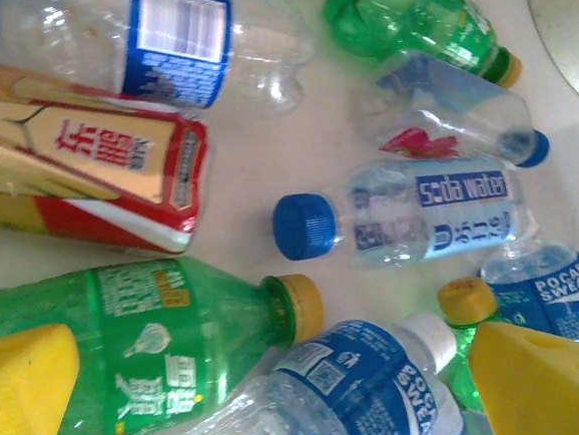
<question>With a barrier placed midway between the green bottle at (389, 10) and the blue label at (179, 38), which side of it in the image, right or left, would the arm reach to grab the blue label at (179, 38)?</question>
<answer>left</answer>
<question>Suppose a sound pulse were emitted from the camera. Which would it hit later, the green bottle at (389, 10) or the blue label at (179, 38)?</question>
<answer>the green bottle</answer>
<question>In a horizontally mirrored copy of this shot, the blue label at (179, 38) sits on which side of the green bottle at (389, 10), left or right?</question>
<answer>right</answer>
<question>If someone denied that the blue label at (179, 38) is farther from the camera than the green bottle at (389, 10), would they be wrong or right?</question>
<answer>right</answer>
